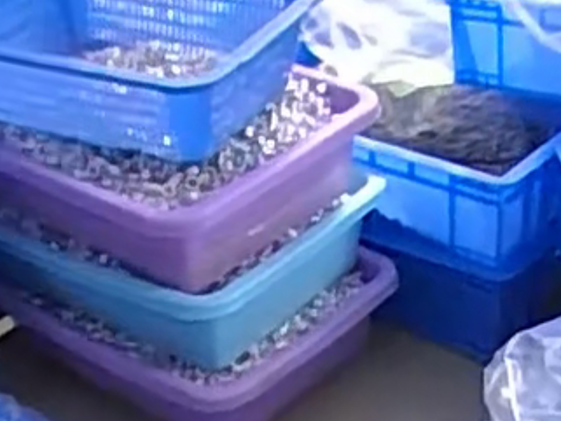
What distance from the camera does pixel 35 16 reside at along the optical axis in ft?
3.862

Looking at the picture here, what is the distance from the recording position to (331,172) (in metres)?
1.026

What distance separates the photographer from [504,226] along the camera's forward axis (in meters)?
1.102

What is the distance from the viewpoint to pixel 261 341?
41.65 inches

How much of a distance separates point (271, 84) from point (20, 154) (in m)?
0.238

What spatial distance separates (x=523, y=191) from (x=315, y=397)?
319 mm

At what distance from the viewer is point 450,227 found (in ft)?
3.717

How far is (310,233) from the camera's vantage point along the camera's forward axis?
1.043m

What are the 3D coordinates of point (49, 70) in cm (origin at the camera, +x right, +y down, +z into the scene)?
(-18.6, -11.2, 91.1)

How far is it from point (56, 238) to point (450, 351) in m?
0.429

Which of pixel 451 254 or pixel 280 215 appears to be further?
pixel 451 254

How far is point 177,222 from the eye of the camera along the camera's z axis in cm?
90.4

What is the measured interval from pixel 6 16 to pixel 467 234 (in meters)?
0.518

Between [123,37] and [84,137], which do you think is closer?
[84,137]

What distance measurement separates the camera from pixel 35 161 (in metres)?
1.027

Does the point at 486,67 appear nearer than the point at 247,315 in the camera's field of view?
No

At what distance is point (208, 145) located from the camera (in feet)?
3.089

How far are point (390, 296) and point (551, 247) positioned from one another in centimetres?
18.7

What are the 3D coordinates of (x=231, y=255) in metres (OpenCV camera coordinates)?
(-0.044, 0.041, 1.017)

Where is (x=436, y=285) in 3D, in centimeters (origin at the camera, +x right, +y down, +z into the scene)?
(16.3, 7.9, 117.0)

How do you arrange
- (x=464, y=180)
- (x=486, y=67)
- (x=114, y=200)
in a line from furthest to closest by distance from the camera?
(x=486, y=67) > (x=464, y=180) > (x=114, y=200)

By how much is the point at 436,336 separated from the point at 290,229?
0.810 ft

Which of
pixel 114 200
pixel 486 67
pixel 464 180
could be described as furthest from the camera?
pixel 486 67
